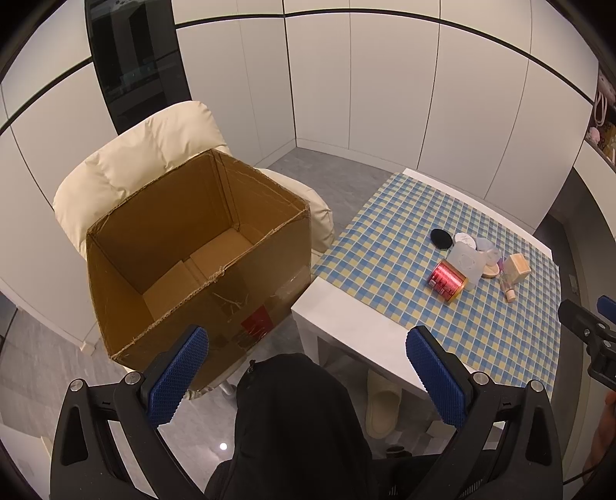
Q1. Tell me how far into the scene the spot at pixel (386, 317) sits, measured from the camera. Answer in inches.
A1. 14.4

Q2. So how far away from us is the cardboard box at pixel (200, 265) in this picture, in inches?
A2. 19.3

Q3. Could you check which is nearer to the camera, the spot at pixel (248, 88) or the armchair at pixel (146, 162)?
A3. armchair at pixel (146, 162)

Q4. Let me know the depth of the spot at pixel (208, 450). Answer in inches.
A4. 22.5

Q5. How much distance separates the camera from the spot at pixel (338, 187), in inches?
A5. 51.6

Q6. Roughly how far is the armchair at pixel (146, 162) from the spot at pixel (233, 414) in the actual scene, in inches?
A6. 32.6

